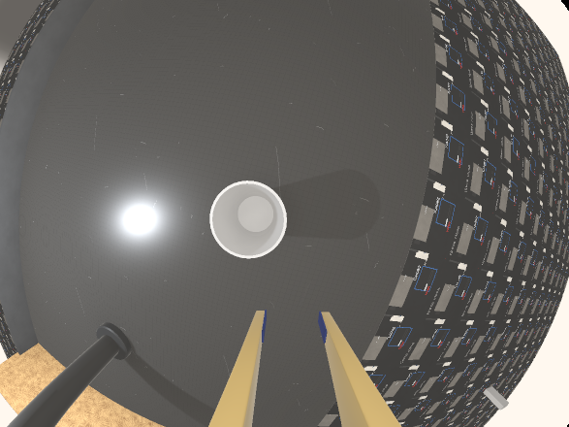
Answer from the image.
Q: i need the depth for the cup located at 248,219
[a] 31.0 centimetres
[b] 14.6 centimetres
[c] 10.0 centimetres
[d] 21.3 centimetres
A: [a] 31.0 centimetres
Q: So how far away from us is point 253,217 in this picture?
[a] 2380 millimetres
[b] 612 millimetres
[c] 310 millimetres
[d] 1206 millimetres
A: [c] 310 millimetres
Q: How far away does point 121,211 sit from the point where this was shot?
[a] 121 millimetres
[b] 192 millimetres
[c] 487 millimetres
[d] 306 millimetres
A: [d] 306 millimetres
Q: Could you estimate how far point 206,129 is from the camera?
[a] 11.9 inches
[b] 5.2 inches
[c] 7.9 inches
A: [a] 11.9 inches
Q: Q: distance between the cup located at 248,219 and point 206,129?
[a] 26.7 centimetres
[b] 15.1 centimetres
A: [b] 15.1 centimetres
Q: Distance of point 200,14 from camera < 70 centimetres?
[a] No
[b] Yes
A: [b] Yes
